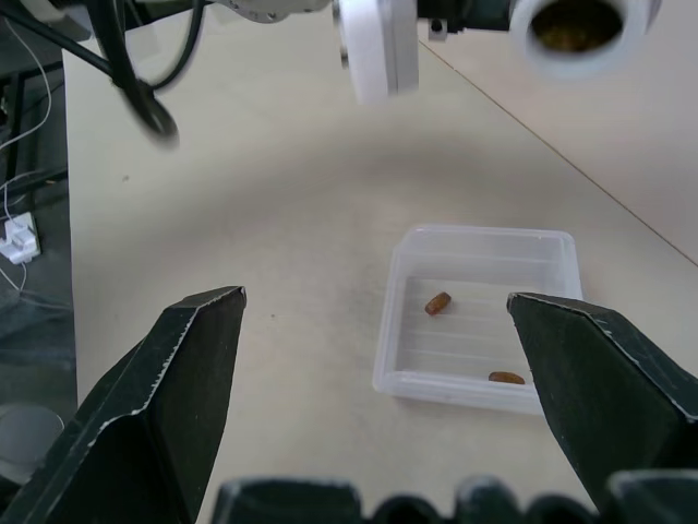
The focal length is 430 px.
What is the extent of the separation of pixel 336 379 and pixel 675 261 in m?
0.226

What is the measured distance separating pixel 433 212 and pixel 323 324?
0.119 metres

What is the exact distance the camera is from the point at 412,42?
155 mm

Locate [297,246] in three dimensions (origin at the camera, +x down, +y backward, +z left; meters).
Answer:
(-0.012, -0.320, 0.033)

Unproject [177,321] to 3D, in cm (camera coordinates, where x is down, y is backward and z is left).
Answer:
(1.0, -7.2, 2.8)

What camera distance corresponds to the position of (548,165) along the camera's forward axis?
33.6 cm

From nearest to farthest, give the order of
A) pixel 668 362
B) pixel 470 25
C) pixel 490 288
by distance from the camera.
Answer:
1. pixel 668 362
2. pixel 470 25
3. pixel 490 288

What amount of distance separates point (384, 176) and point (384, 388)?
0.177 m

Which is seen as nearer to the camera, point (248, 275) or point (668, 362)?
point (668, 362)

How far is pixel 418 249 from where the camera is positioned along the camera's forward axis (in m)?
0.298

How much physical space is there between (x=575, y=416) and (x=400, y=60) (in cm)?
13.0

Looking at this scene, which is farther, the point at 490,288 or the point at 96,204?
the point at 96,204

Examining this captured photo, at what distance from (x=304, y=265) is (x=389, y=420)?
124 mm

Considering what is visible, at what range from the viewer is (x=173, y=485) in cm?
6.4

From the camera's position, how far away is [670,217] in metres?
0.289

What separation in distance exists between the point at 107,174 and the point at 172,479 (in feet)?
1.346

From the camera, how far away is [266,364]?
26.5 cm

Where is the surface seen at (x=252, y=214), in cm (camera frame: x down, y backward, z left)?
(-3.8, -34.5, 7.1)

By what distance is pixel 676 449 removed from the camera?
58mm

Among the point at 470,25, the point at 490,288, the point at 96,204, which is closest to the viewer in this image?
the point at 470,25

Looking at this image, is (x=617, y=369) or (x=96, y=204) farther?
(x=96, y=204)

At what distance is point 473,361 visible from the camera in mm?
245

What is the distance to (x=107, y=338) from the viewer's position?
29.2cm
